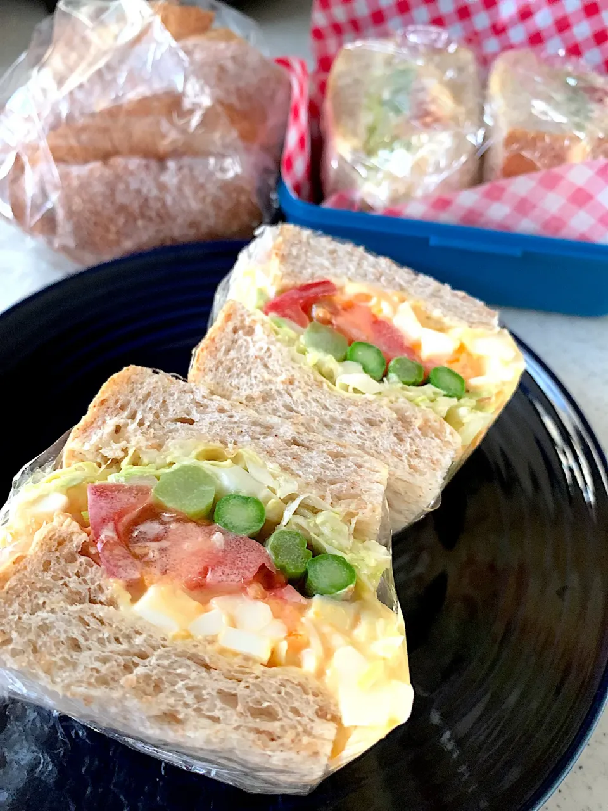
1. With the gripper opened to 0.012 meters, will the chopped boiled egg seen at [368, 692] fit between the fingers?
Nope
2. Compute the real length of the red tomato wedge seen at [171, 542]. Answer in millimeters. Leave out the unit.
59
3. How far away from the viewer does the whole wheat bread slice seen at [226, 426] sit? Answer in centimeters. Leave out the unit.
32.9
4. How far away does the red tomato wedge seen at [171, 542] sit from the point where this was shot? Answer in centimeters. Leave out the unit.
29.8
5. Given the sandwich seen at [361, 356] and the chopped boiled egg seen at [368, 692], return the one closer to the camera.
chopped boiled egg
